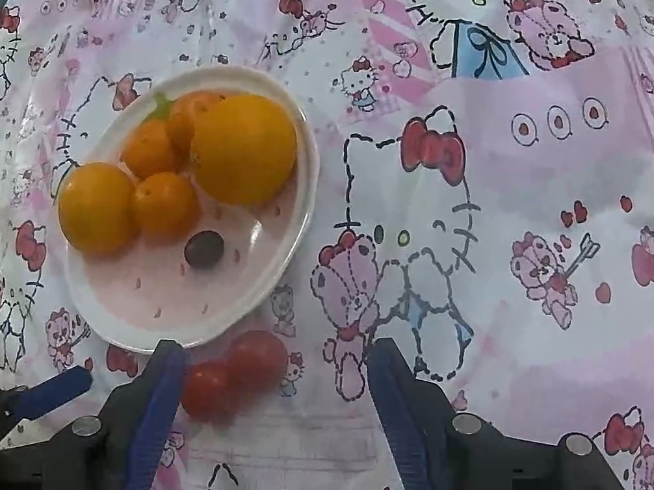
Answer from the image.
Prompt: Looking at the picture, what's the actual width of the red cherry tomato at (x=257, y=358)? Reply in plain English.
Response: About 3.2 cm.

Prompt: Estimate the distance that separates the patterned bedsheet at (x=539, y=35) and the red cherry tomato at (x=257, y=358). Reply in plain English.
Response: ~24.2 cm

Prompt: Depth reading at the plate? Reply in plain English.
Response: 25.6 cm, roughly.

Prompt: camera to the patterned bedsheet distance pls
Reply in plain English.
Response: The patterned bedsheet sits about 17.2 cm away.

